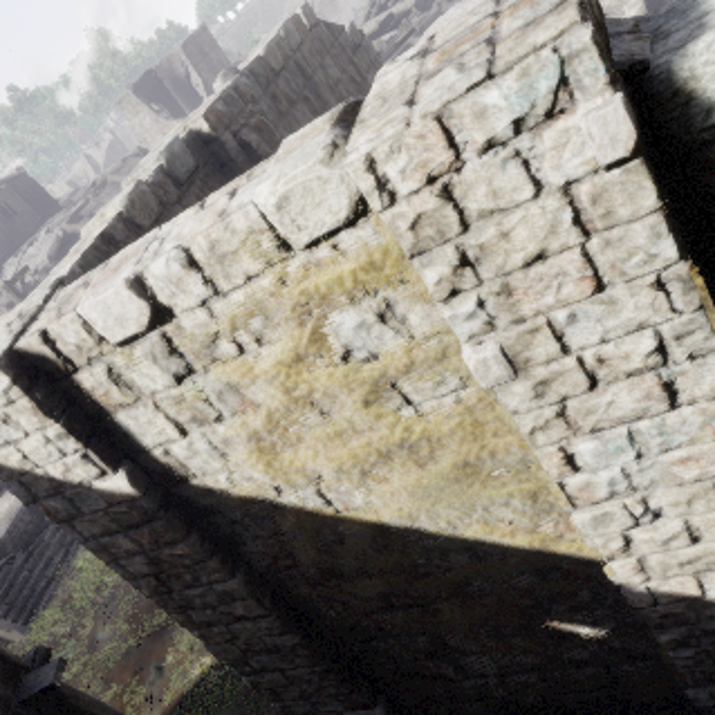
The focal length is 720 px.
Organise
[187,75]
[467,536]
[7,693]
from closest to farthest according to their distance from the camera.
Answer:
[467,536], [7,693], [187,75]

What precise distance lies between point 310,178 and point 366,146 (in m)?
0.57

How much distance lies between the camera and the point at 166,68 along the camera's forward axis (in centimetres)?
5525

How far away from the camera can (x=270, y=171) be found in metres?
4.59

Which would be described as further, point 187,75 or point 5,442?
point 187,75

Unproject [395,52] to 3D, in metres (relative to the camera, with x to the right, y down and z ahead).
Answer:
(1.32, -11.51, 29.17)

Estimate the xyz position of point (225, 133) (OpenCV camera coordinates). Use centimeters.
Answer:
(-176, -287, 965)

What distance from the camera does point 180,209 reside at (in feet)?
28.6

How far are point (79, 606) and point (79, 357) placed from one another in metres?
14.7

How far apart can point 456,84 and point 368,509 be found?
3.63 meters

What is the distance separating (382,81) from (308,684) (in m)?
6.48

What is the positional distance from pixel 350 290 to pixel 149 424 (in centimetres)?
241

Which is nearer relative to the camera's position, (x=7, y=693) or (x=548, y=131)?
(x=548, y=131)

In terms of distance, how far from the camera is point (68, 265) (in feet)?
22.6

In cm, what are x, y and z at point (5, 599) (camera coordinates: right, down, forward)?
(-1019, 700, 1946)

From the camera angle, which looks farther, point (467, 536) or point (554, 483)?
point (467, 536)

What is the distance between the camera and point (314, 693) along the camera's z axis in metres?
8.10

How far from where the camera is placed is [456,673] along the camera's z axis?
7.69 meters

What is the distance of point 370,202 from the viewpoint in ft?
13.3

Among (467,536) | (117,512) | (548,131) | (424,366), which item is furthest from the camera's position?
(117,512)

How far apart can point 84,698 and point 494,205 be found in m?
9.60

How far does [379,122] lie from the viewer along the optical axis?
3.99 metres

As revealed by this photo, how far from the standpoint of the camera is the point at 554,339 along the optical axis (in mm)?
4366
